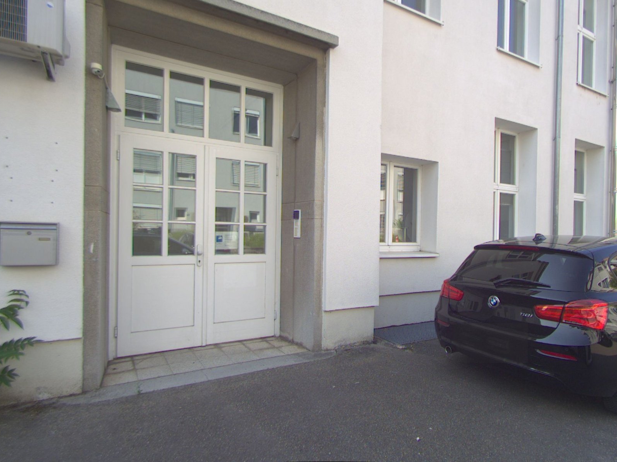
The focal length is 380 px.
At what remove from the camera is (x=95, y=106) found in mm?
3746

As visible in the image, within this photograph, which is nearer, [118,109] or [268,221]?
[118,109]

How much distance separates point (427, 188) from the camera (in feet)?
20.4

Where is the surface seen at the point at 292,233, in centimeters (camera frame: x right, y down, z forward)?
(-20, 3, 478)

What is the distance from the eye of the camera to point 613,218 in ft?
28.4

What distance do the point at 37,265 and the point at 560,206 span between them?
8.93 m

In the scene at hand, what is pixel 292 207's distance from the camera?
187 inches

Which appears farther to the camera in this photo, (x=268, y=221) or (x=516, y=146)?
(x=516, y=146)

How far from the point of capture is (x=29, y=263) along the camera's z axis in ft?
10.2

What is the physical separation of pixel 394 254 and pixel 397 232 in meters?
1.32

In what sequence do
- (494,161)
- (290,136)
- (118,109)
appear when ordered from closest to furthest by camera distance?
(118,109), (290,136), (494,161)

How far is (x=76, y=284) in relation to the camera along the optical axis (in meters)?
3.34

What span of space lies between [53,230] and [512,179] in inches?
308

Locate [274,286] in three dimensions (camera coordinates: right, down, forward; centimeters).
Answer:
(-44, 70, 505)

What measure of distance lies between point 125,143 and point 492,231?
653 cm

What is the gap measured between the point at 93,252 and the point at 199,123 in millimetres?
1833

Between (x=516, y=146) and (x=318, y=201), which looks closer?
(x=318, y=201)

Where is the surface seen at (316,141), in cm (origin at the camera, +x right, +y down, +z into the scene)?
(10, -99, 442)

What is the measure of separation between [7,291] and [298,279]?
8.83 feet

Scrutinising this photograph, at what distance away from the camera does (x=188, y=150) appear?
449cm

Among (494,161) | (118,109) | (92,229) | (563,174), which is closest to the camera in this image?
(92,229)

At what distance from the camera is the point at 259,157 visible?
4.91m

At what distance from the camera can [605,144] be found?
8.77 metres
